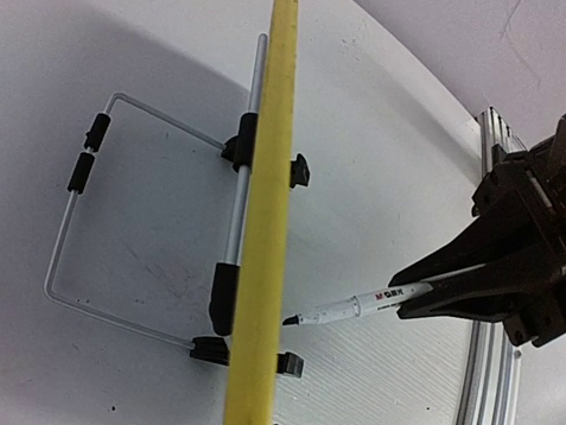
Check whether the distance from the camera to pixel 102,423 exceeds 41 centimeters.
no
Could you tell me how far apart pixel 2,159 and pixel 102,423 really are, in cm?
They're about 17.9 centimeters apart.
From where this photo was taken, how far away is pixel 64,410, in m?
It's about 0.183 meters away.
